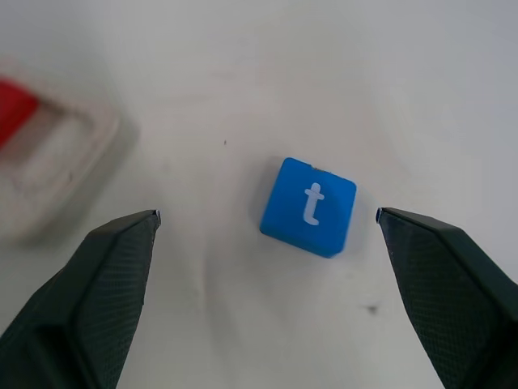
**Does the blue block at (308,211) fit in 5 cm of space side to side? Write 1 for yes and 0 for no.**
1

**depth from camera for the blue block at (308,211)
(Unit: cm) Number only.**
13.0

